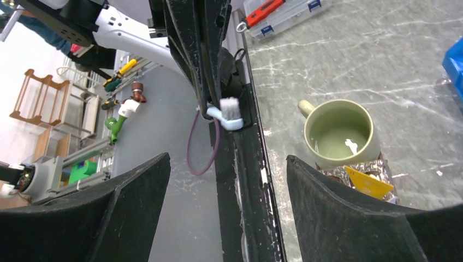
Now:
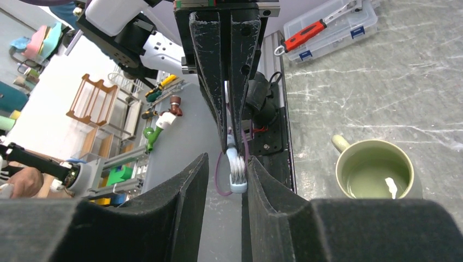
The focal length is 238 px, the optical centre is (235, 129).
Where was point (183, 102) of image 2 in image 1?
[146, 88]
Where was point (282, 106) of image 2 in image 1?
[248, 83]
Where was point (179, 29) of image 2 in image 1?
moved
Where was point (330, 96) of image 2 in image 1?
[293, 68]
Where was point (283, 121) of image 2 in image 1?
[250, 97]
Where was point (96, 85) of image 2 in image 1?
[44, 82]
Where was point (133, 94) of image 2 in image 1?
[89, 89]
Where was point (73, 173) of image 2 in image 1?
[27, 175]
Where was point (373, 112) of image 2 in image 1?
[333, 80]
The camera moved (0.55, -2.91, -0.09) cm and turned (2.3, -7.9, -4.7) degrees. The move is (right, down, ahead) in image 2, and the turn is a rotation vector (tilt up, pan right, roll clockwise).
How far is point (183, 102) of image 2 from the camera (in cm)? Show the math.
Same point in image 1: (146, 88)
Lens distortion: small
Without the rotation = (146, 88) rotated by (-2.3, 7.9, 4.7) degrees = (185, 94)
Parallax in y = 94 - 102 = -8 px, too small to triangulate
Depth: about 84.6 cm
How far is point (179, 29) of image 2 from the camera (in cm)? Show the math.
Same point in image 1: it moved, so can't triangulate
Depth: about 18.1 cm
